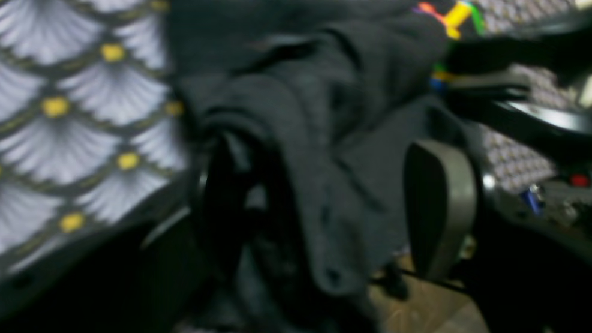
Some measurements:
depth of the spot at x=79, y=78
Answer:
Around 12.3 centimeters.
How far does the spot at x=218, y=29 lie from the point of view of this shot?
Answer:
Approximately 14.4 centimeters.
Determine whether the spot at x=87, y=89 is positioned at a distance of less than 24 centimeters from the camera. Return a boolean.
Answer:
True
